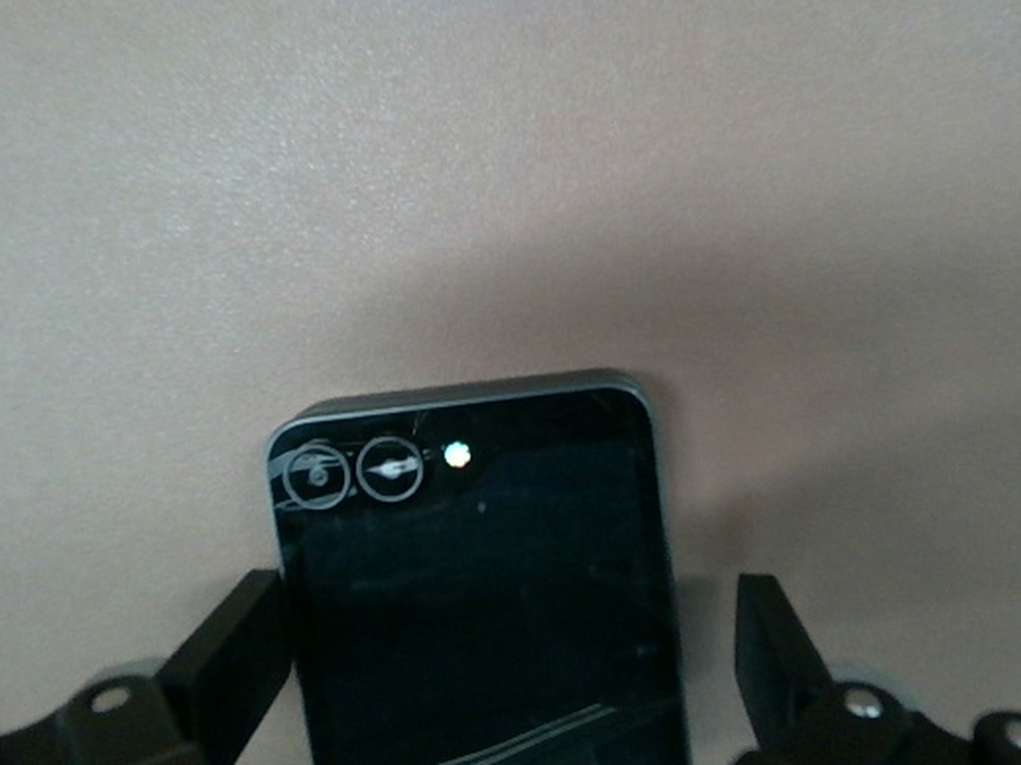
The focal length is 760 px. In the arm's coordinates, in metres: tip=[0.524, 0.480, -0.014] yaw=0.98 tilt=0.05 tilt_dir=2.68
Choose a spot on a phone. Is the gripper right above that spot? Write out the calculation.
Phone: pixel (479, 583)
Spot straight below the gripper: (519, 592)
Offset right in the image ≈ -0.006 m
Offset up in the image ≈ 0.012 m
Image right, in the arm's axes = (cos(yaw), sin(yaw)) = (cos(0.98), sin(0.98)) = (0.557, 0.830)
Image up, in the arm's axes = (-sin(yaw), cos(yaw)) = (-0.830, 0.557)
Move = offset right × image right + offset up × image up = -0.006 × (0.557, 0.830) + 0.012 × (-0.830, 0.557) = (-0.013, 0.002) m
New position = tip + move = (0.524, 0.480) + (-0.013, 0.002) = (0.511, 0.482) m
Length of the move = √((-0.013)² + 0.002²) = 0.013 m
Lined up (within 0.02 m)? 0.013 < 0.02, so yes
